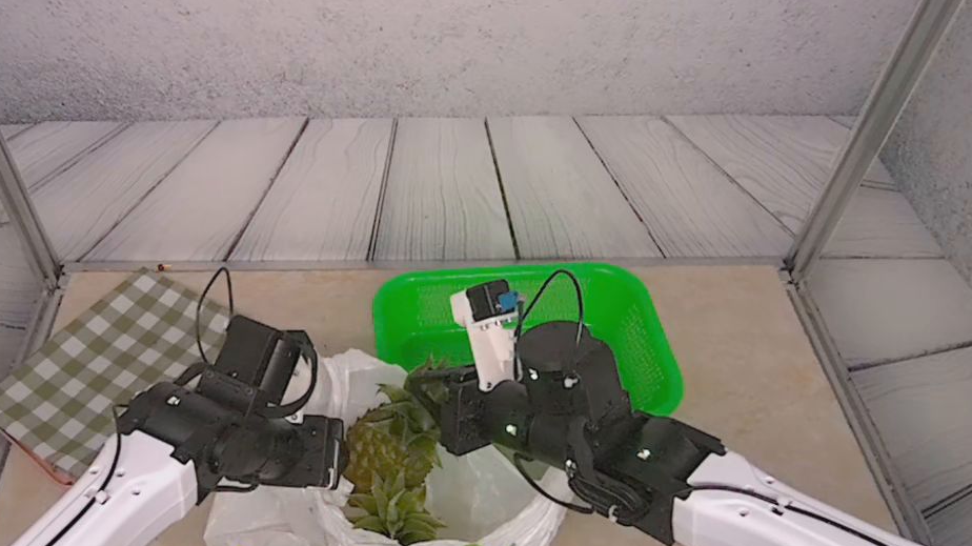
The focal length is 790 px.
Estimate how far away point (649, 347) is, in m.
1.01
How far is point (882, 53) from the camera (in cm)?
100.4
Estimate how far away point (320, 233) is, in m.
1.23
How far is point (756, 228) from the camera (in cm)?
123.6
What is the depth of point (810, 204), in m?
1.19
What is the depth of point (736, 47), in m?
1.00
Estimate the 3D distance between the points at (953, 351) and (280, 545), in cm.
82.5
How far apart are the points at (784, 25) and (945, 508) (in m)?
0.62
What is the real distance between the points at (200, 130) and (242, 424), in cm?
62.4
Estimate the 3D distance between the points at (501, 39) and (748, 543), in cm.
70.0
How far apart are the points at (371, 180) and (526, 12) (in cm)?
32.3
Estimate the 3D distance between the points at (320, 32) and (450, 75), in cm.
17.8
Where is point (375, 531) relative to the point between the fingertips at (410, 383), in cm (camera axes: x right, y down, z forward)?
-3.4, 13.4, -3.9
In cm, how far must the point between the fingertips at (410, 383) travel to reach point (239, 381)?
20.2
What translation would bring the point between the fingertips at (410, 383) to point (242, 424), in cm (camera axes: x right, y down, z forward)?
-13.2, 1.7, -17.6
